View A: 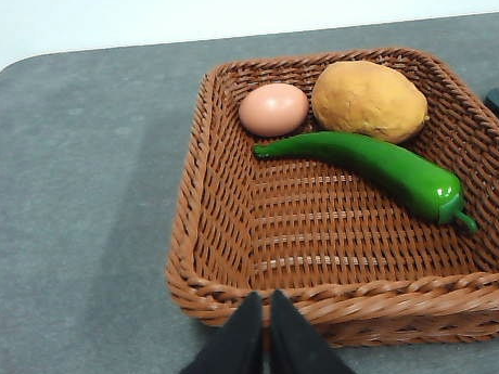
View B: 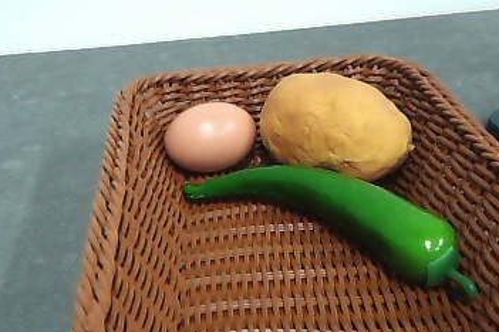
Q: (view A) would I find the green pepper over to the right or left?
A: right
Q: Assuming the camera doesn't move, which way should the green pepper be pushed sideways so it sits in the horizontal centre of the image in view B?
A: left
